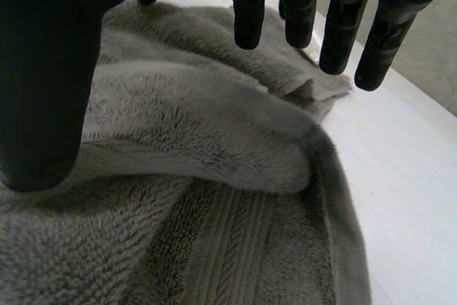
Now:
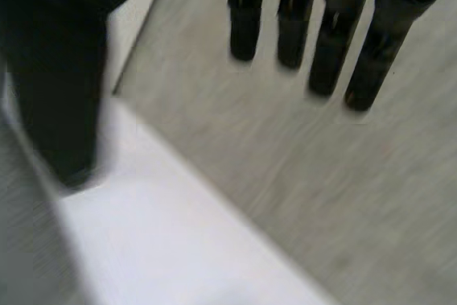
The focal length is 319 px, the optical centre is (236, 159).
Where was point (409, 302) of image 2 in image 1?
out of view
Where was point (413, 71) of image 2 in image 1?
out of view
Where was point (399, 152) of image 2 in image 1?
out of view
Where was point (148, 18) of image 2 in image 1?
out of view
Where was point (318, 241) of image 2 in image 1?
out of view
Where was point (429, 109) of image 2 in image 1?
out of view
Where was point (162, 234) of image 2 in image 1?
[393, 101]
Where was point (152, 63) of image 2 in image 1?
out of view
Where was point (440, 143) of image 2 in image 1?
out of view
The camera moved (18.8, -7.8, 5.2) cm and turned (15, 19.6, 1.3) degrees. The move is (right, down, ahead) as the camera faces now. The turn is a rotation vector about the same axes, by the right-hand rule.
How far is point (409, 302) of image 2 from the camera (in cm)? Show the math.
In image 1: out of view, so can't triangulate
Depth ≈ 51.7 cm
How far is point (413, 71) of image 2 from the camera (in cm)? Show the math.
In image 1: out of view, so can't triangulate
Depth ≈ 53.4 cm
